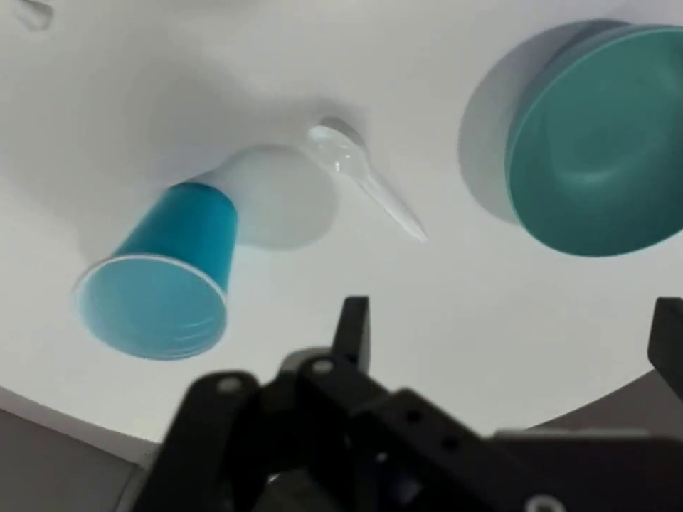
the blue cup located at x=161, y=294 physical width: 8.3 centimetres.
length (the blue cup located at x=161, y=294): 12.4 centimetres.
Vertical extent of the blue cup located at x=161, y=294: 12.8 centimetres.
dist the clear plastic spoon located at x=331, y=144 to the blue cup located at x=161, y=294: 15.9 centimetres.
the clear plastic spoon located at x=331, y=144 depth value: 39.1 centimetres.
